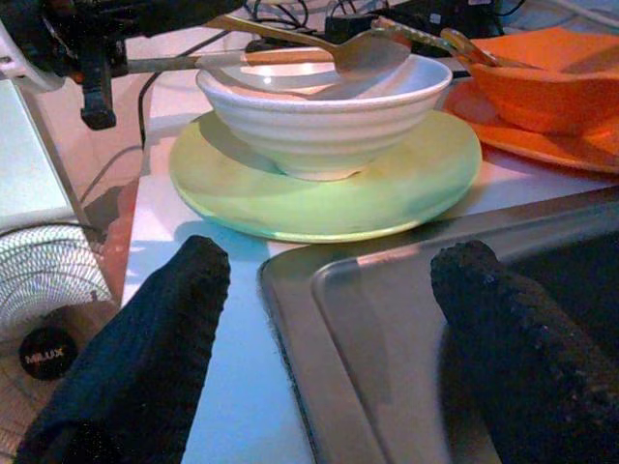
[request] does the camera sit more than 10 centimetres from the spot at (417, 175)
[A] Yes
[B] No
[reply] [A] Yes
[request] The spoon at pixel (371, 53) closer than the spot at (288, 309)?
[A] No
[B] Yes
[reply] [A] No
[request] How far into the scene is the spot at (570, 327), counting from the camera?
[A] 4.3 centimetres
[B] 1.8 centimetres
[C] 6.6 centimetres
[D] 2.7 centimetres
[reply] [C] 6.6 centimetres
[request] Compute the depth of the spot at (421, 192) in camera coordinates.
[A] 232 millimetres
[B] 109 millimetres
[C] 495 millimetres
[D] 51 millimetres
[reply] [A] 232 millimetres
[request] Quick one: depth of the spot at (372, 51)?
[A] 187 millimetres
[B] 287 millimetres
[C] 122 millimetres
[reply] [B] 287 millimetres
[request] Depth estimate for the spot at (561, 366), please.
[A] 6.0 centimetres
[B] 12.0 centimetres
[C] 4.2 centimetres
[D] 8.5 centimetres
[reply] [A] 6.0 centimetres
